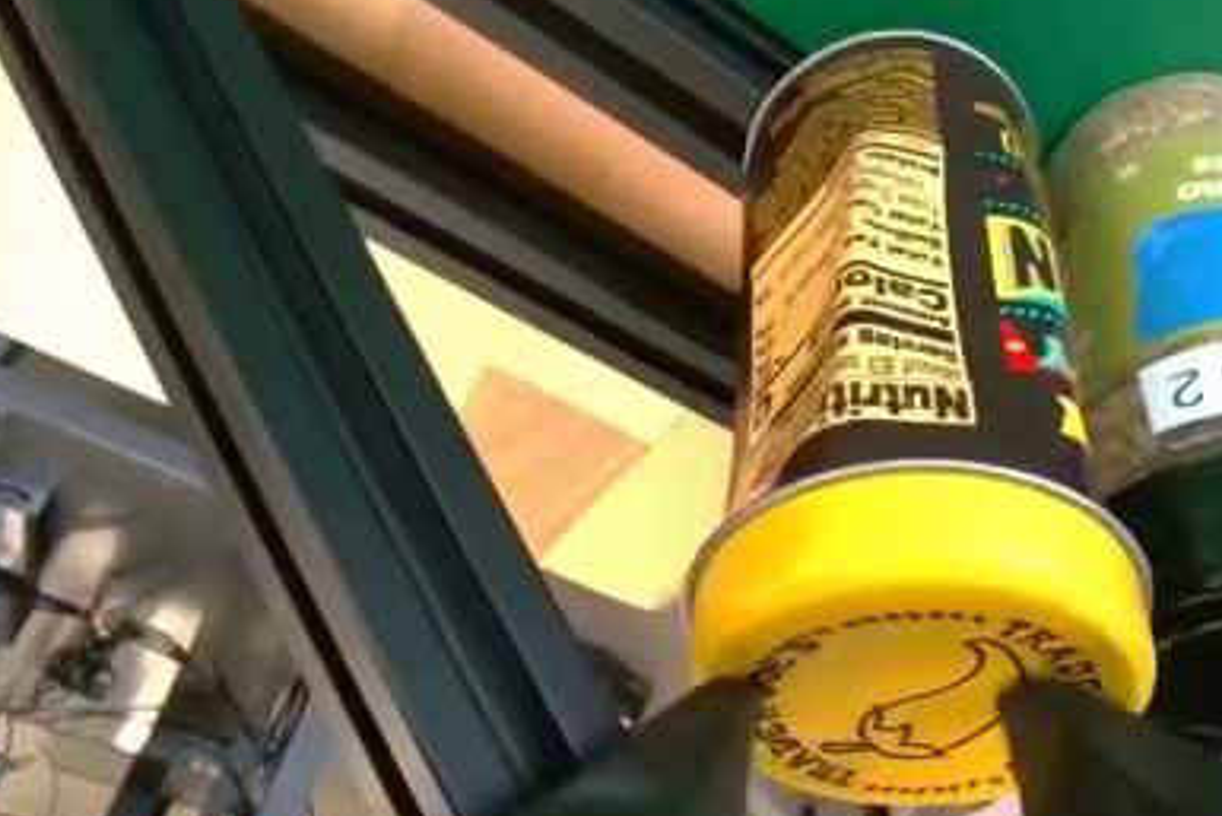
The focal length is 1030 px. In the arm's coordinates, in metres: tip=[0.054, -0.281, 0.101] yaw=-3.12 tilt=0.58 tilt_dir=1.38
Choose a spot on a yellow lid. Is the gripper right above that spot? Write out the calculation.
Yellow lid: pixel (922, 696)
Going straight down, the gripper lands at: (850, 710)
Offset right in the image ≈ 0.007 m
Offset up in the image ≈ 0.006 m
Image right, in the arm's axes = (cos(yaw), sin(yaw)) = (cos(-3.12), sin(-3.12)) = (-1.000, -0.022)
Image up, in the arm's axes = (-sin(yaw), cos(yaw)) = (0.022, -1.000)
Move = offset right * image right + offset up * image up = 0.007 * (-1.000, -0.022) + 0.006 * (0.022, -1.000) = (-0.007, -0.006) m
Goal = tip + move = (0.054, -0.281) + (-0.007, -0.006) = (0.047, -0.287) m
Length of the move = sqrt((-0.007)^2 + (-0.006)^2) = 0.009 m
Lined up (within 0.02 m)? 0.009 < 0.02, so yes
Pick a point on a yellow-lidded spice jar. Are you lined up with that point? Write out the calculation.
Yellow-lidded spice jar: pixel (912, 398)
Going straight down, the gripper lands at: (850, 710)
Offset right in the image ≈ 0.003 m
Offset up in the image ≈ 0.024 m
Image right, in the arm's axes = (cos(yaw), sin(yaw)) = (cos(-3.12), sin(-3.12)) = (-1.000, -0.022)
Image up, in the arm's axes = (-sin(yaw), cos(yaw)) = (0.022, -1.000)
Move = offset right * image right + offset up * image up = 0.003 * (-1.000, -0.022) + 0.024 * (0.022, -1.000) = (-0.002, -0.024) m
Goal = tip + move = (0.054, -0.281) + (-0.002, -0.024) = (0.052, -0.305) m
Length of the move = sqrt((-0.002)^2 + (-0.024)^2) = 0.024 m
Lined up (within 0.02 m)? 0.024 >= 0.02, so no
